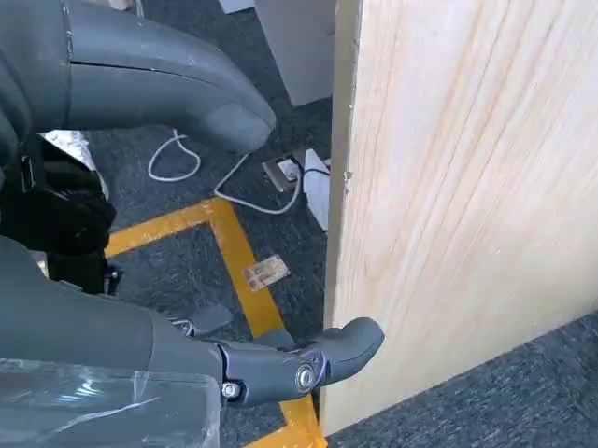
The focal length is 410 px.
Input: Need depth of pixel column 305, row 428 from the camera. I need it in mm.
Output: 650
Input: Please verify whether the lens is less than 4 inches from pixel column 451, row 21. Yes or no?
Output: No
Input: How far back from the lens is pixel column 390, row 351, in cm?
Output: 43.5
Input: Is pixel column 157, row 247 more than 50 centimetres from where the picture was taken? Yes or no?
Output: Yes
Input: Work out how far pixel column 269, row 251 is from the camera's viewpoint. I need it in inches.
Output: 32.3
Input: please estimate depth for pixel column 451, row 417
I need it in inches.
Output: 26.7
